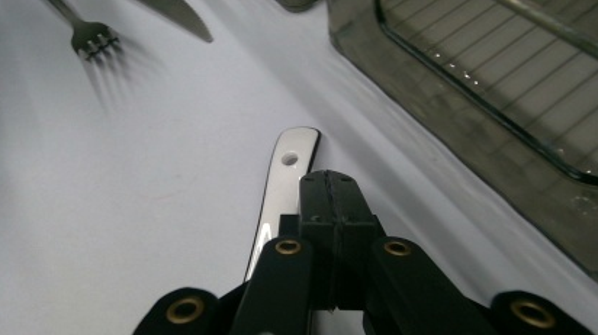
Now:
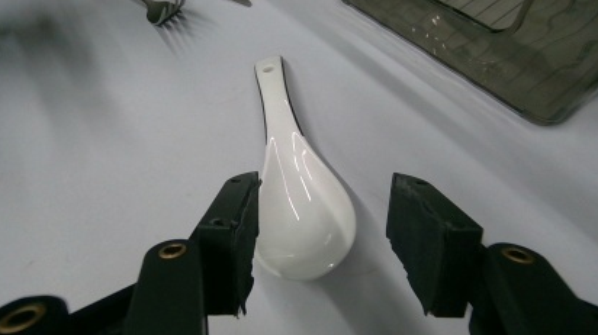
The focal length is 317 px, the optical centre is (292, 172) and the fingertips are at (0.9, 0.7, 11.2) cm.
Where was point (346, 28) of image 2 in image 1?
[338, 92]
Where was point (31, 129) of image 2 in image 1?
out of view
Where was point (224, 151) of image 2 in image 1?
[157, 281]
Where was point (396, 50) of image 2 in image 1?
[407, 136]
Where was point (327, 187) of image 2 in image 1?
out of view
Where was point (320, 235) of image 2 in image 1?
out of view
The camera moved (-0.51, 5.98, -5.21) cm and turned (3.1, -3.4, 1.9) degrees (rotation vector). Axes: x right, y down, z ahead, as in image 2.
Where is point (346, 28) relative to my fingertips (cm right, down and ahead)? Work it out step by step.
Same point in image 1: (338, 92)
Lens distortion: small
Without the rotation = (338, 92) rotated by (-3.1, 3.4, -1.9) degrees = (354, 108)
Shift in y = 108 - 28 = 80 px
Pixels from centre = 108 - 172 = -64 px
Depth = (focal length · move down - pixels from centre · move ahead) / shift = (317 · 5.98 - (-64) · (-5.21)) / 80 = (1895.66 - 333.44) / 80 = 1562.22 / 80 = 19.5 cm
Right of the camera = (x - centre x) · depth / focal length = (346 - 292) · 19.5 / 317 = 3.3 cm
Down from the camera = (y - centre y) · depth / focal length = (28 - 172) · 19.5 / 317 = -8.9 cm
Offset = (right, down, depth) - fingertips = (3.3, -8.9, 19.5) - (0.9, 0.7, 11.2) = (2.4, -9.6, 8.3) cm
Between the fingers? no
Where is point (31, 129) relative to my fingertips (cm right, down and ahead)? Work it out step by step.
Same point in image 1: out of view, so can't triangulate
Estimated depth ≈ 21.0 cm
Right of the camera ≈ -17.6 cm
Down from the camera ≈ -2.9 cm
Offset = (right, down, depth) - fingertips = (-17.6, -2.9, 21.0) - (0.9, 0.7, 11.2) = (-18.5, -3.6, 9.8) cm
Between the fingers? no
